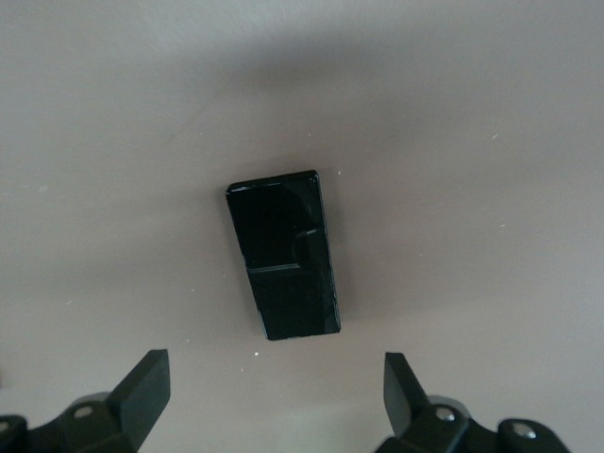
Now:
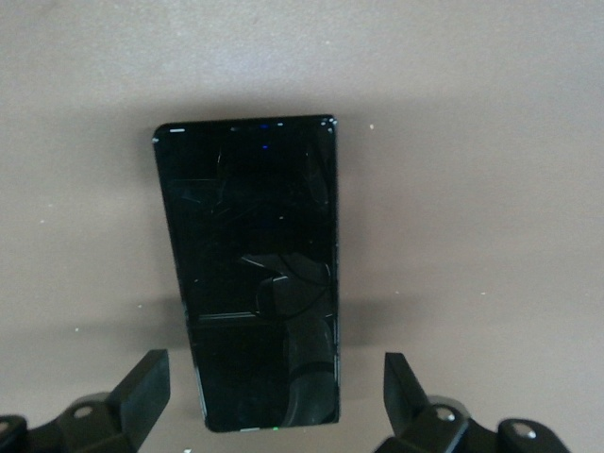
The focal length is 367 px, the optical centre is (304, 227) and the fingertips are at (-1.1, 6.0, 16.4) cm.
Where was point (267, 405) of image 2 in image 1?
[301, 323]
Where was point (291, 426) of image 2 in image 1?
[317, 334]
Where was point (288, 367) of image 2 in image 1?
[323, 305]
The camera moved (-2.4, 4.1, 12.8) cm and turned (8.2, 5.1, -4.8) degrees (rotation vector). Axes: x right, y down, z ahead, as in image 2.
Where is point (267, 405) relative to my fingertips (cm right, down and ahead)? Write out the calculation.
In image 1: (301, 323)
Lens distortion: small
Corrected for the turn = (301, 323) rotated by (-8.2, -5.1, 4.8) degrees = (256, 380)
Disparity in y = 380 − 405 = -25 px
Pixels from centre = 380 − 227 = 153 px
Depth = (focal length × move down − pixels from centre × move ahead) / disparity = (367 × 4.1 − 153 × 12.8) / (-25) = (1504.7 − 1958.4) / (-25) = -453.7 / (-25) = 18.1 cm
Right of the camera = (x − centre x) × depth / focal length = (267 − 304) × 18.1 / 367 = -1.8 cm
Down from the camera = (y − centre y) × depth / focal length = (405 − 227) × 18.1 / 367 = 8.8 cm
Offset = (right, down, depth) − fingertips = (-1.8, 8.8, 18.1) − (-1.1, 6.0, 16.4) = (-0.7, 2.8, 1.7) cm
If I closed now, would that point be between the fingertips? no
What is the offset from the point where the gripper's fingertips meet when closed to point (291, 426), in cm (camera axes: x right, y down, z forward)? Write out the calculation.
In image 1: (317, 334)
Lens distortion: small
Corrected for the turn = (317, 334) rotated by (-8.2, -5.1, 4.8) degrees = (272, 394)
Disparity in y = 394 − 426 = -32 px
Pixels from centre = 394 − 227 = 167 px
Depth = (focal length × move down − pixels from centre × move ahead) / disparity = (367 × 4.1 − 167 × 12.8) / (-32) = (1504.7 − 2137.6) / (-32) = -632.9 / (-32) = 19.8 cm
Right of the camera = (x − centre x) × depth / focal length = (291 − 304) × 19.8 / 367 = -0.7 cm
Down from the camera = (y − centre y) × depth / focal length = (426 − 227) × 19.8 / 367 = 10.7 cm
Offset = (right, down, depth) − fingertips = (-0.7, 10.7, 19.8) − (-1.1, 6.0, 16.4) = (0.4, 4.7, 3.4) cm
If I closed now, would that point be between the fingertips? no
